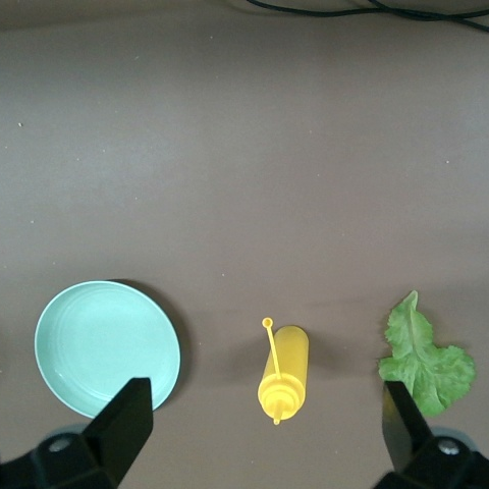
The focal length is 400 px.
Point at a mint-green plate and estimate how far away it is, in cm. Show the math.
Location: (105, 335)
Edges: (36, 357), (176, 337)
Apparent size = sqrt((176 - 36)^2 + (357 - 337)^2) = 141 px
Physical size: about 19.6 cm
Distance from the camera = focal length * physical size / apparent size = 400 * 19.6 / 141 = 55.6 cm
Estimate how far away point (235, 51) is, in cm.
47.4
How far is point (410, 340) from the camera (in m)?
0.510
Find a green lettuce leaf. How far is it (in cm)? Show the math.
Location: (438, 376)
Edges: (388, 322), (454, 401)
Apparent size = sqrt((454 - 388)^2 + (401 - 322)^2) = 103 px
Physical size: about 14.0 cm
Distance from the camera = focal length * physical size / apparent size = 400 * 14.0 / 103 = 54.4 cm
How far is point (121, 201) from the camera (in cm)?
51.2
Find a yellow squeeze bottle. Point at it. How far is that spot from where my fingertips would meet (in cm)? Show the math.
Where the fingertips would meet: at (270, 389), depth: about 16.4 cm
Yellow squeeze bottle: at (281, 389), depth: about 38.2 cm
Forward = object depth - fingertip depth = 38.2 - 16.4 = 21.8 cm
Right of the fingertips: about -0.4 cm
Down from the fingertips: about 8.0 cm
Distance = sqrt(forward^2 + right^2 + down^2) = sqrt(21.8^2 + (-0.4)^2 + 8.0^2) = 23.2 cm
